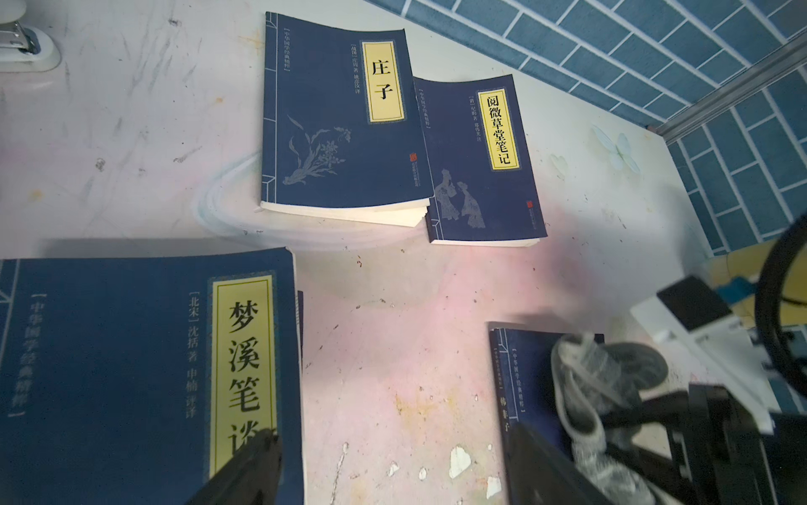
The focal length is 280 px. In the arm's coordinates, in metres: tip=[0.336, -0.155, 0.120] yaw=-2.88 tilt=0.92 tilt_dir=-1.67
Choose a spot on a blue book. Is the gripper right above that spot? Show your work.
Blue book: pixel (346, 167)
Spot straight below the gripper: (327, 409)
Gap right in the picture ≈ -0.004 m
Gap up in the picture ≈ 0.166 m
Picture right, in the arm's axes = (cos(yaw), sin(yaw)) = (cos(-2.88), sin(-2.88)) = (-0.966, -0.259)
Picture up, in the arm's axes = (-sin(yaw), cos(yaw)) = (0.259, -0.966)
Move = gap right × picture right + gap up × picture up = -0.004 × (-0.966, -0.259) + 0.166 × (0.259, -0.966) = (0.047, -0.159) m
Target = tip + move = (0.336, -0.155) + (0.047, -0.159) = (0.383, -0.314) m
Distance to move = √(0.047² + (-0.159)²) = 0.166 m
Lined up (within 0.02 m)? 0.166 ≥ 0.02, so no
